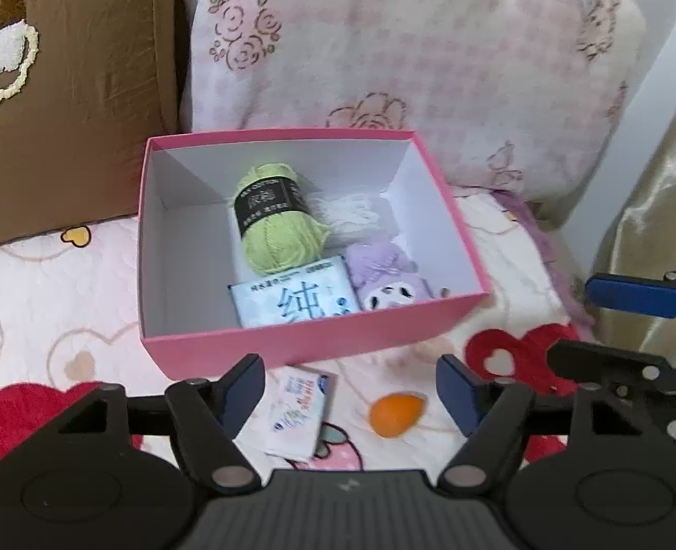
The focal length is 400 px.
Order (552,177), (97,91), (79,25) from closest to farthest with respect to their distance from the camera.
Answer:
1. (79,25)
2. (97,91)
3. (552,177)

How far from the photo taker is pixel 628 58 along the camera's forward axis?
1.309 ft

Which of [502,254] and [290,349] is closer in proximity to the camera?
[290,349]

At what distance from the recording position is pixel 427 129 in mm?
451

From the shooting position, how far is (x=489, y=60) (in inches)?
15.14

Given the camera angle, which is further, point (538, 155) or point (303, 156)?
point (538, 155)

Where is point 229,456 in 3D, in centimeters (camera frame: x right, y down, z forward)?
(-2.1, 3.4, 6.8)

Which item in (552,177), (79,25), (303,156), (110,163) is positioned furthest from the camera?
(552,177)

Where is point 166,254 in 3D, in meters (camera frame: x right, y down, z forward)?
(-0.185, -0.022, 0.399)

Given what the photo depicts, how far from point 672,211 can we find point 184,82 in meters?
0.78

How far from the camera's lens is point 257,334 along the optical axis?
0.915 ft

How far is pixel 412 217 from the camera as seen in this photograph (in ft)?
1.50

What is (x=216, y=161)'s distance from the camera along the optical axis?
387 mm

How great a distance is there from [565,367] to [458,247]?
23.8 cm

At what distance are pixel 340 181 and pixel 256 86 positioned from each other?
0.516 ft

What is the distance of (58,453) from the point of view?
0.186 ft

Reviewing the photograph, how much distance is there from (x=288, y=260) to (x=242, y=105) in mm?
163

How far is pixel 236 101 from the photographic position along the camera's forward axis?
358 mm

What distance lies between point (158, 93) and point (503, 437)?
0.40 metres

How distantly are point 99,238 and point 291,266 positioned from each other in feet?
0.74

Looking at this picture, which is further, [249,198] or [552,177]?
[552,177]

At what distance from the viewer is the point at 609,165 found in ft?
2.56

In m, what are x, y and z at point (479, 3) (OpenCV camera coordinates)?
(0.148, -0.287, 0.327)
